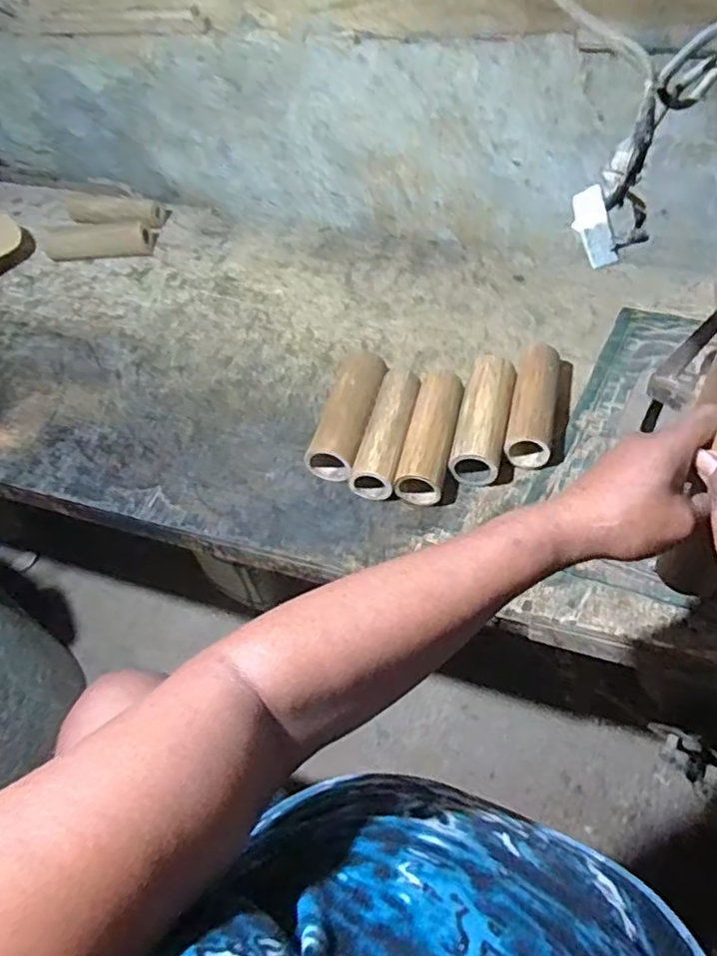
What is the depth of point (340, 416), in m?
0.788
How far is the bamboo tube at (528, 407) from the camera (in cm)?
79.7
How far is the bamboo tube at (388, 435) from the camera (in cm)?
78.6
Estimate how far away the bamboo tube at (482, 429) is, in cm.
78.6
